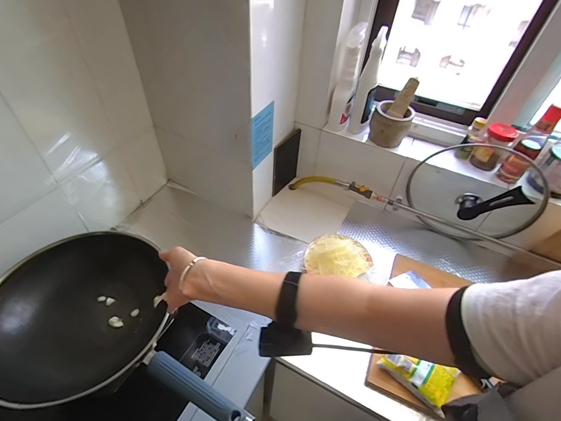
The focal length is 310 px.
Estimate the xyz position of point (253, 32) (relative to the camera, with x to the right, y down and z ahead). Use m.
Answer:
(-0.069, -0.456, 0.788)

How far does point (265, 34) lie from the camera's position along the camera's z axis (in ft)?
2.555

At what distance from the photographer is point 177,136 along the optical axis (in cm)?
85.8

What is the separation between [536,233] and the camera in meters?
0.763

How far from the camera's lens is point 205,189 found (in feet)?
3.188

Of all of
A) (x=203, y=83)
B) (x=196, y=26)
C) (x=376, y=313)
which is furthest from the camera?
(x=203, y=83)

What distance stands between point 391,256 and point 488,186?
311 millimetres

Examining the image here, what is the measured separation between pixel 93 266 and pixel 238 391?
0.409m

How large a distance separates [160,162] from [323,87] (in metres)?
0.532

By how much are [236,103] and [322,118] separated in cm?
28.8

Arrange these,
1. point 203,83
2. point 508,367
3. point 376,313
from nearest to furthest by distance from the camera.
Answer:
point 508,367 < point 376,313 < point 203,83

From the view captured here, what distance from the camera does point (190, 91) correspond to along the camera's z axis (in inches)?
28.87

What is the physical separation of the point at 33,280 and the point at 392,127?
87.9 centimetres

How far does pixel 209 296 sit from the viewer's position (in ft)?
1.341

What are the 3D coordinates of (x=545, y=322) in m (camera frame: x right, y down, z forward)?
(0.187, 0.079, 0.217)

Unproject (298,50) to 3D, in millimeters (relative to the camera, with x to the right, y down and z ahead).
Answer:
(45, -404, 779)

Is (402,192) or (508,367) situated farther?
(402,192)

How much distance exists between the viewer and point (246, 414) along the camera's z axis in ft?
1.383

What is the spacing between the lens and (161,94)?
775mm

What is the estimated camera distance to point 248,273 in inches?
16.29

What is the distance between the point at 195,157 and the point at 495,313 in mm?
810

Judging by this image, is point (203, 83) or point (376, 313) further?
point (203, 83)

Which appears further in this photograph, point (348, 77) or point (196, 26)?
point (348, 77)
